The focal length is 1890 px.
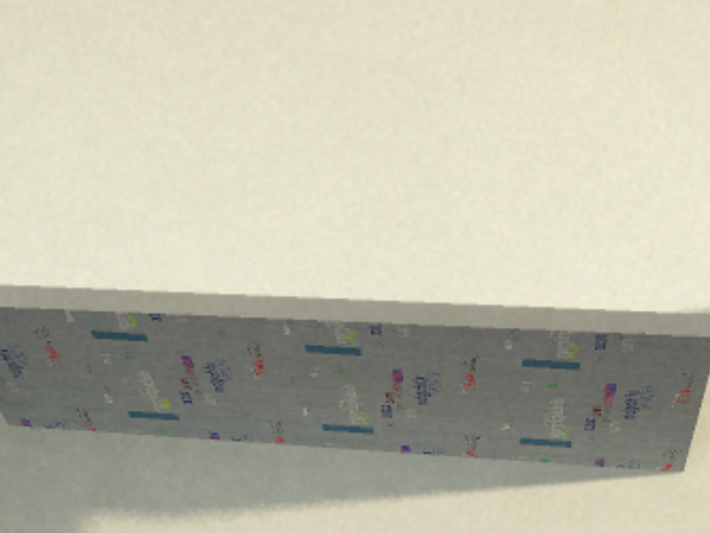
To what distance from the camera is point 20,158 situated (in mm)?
399

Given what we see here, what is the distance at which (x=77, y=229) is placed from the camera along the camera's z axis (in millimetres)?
391

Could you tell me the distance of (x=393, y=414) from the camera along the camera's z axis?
568 millimetres

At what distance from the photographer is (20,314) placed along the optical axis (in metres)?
0.527

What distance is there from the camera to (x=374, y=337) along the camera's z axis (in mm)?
518

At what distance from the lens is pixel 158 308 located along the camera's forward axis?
1.282 feet

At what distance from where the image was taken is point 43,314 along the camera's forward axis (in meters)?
0.526

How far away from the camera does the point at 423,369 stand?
53.5 centimetres
